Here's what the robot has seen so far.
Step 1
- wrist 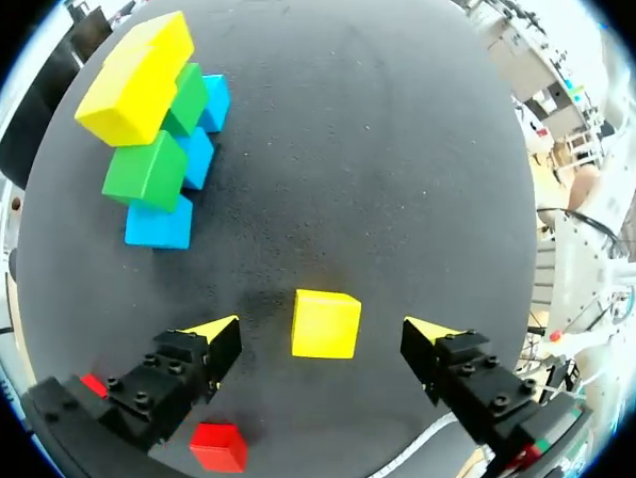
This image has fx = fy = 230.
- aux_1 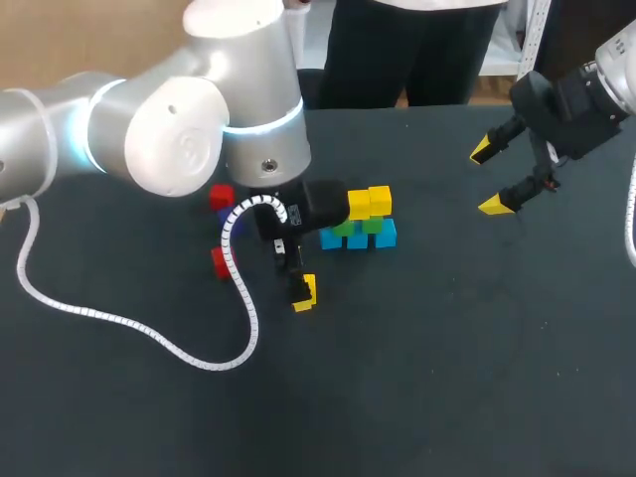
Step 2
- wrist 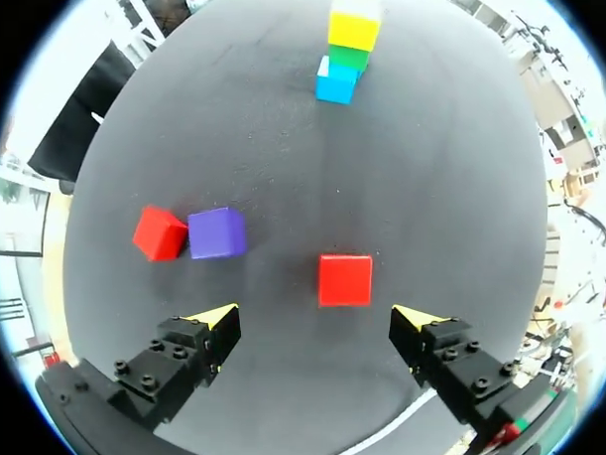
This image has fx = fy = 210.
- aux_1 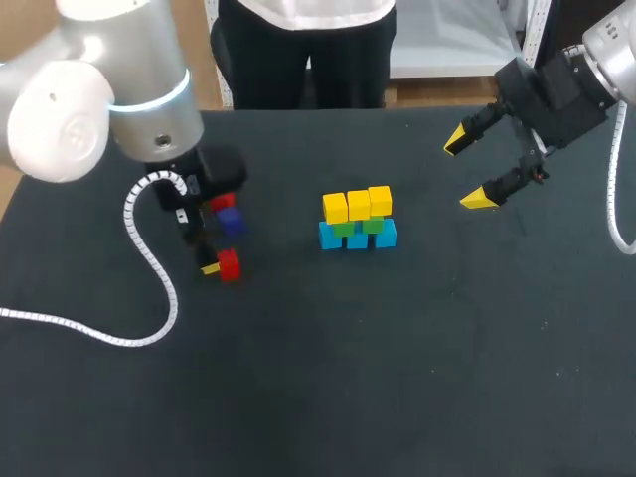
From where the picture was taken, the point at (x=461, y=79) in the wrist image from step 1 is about 7 inches away.
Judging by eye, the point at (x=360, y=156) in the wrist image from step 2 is 6 inches from the camera.
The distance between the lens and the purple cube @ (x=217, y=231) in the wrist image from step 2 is 5 inches.
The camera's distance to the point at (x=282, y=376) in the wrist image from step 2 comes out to 5 inches.
